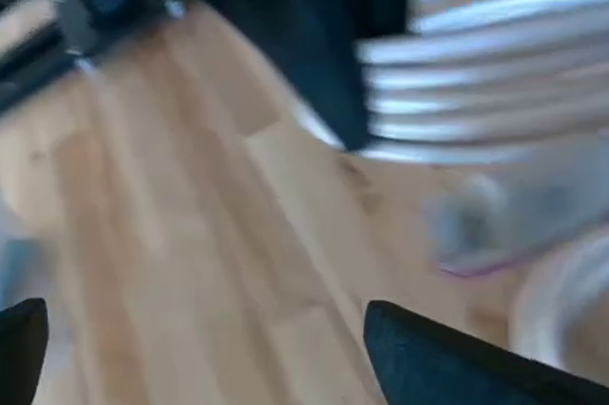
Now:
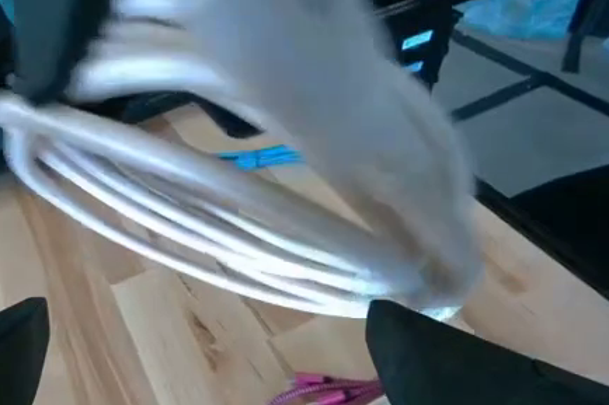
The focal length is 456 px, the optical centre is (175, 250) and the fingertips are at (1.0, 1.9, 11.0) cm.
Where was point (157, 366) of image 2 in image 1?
[303, 212]
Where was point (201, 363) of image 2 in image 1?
[354, 208]
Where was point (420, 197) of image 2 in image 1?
out of view
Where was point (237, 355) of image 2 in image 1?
[397, 197]
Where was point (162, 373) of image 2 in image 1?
[308, 219]
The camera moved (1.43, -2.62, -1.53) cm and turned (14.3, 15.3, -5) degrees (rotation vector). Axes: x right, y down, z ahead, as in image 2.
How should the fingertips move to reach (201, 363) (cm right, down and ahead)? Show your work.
Match in image 1: (354, 208)
Lens distortion: small
With the camera's turn undone = (354, 208) rotated by (-14.3, -15.3, 5) degrees = (223, 332)
Disparity in y = 332 − 363 = -31 px
Pixels from centre = 332 − 250 = 82 px
Depth = (focal length × move down − pixels from centre × move ahead) / disparity = (456 × (-2.62) − 82 × (-1.53)) / (-31) = (-1194.72 − (-125.46)) / (-31) = -1069.26 / (-31) = 34.5 cm
Right of the camera = (x − centre x) × depth / focal length = (201 − 175) × 34.5 / 456 = 2.0 cm
Down from the camera = (y − centre y) × depth / focal length = (363 − 250) × 34.5 / 456 = 8.5 cm
Offset = (right, down, depth) − fingertips = (2.0, 8.5, 34.5) − (1.0, 1.9, 11.0) = (1.0, 6.6, 23.5) cm
Between the fingers? no
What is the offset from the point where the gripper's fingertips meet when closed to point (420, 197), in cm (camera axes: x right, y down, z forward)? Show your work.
Match in image 1: out of view, so can't triangulate
Estimated depth ≈ 10.1 cm
Right of the camera = (x − centre x) × depth / focal length = (420 − 175) × 10.1 / 456 = 5.4 cm
Down from the camera = (y − centre y) × depth / focal length = (197 − 250) × 10.1 / 456 = -1.2 cm
Offset = (right, down, depth) − fingertips = (5.4, -1.2, 10.1) − (1.0, 1.9, 11.0) = (4.4, -3.1, -0.9) cm
Between the fingers? no
